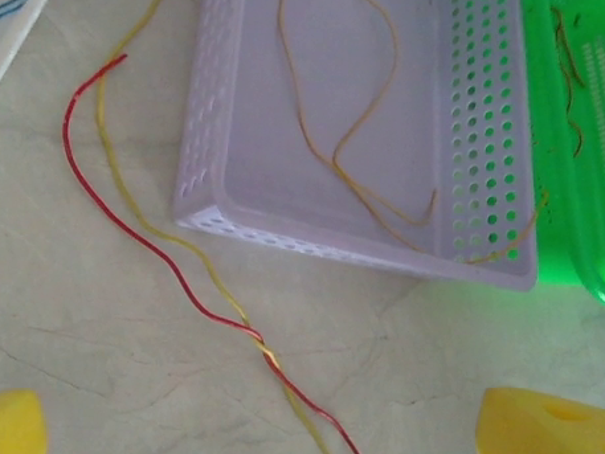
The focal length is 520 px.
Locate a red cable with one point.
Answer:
(166, 257)

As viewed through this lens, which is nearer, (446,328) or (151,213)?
(151,213)

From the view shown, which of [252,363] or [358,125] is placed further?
[358,125]

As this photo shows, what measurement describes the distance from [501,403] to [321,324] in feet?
0.916

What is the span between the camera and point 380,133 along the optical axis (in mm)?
432

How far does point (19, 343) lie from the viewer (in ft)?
0.832

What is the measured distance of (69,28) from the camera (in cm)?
29.7

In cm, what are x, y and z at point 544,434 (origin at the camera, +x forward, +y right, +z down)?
(7.8, 3.5, 3.0)

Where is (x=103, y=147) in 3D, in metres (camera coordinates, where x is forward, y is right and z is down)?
(0.297, -0.117, -0.047)

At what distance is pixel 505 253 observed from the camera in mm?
393

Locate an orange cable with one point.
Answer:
[338,150]

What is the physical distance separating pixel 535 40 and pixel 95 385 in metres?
0.407

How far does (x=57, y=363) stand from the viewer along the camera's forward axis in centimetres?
26.3

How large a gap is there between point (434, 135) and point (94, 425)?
35.6 cm

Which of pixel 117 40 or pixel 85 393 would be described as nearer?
pixel 85 393

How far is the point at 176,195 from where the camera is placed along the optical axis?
30.9 centimetres

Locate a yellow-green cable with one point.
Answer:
[115,175]

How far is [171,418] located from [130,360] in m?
0.042

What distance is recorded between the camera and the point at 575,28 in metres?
0.636

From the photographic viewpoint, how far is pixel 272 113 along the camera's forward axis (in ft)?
1.216
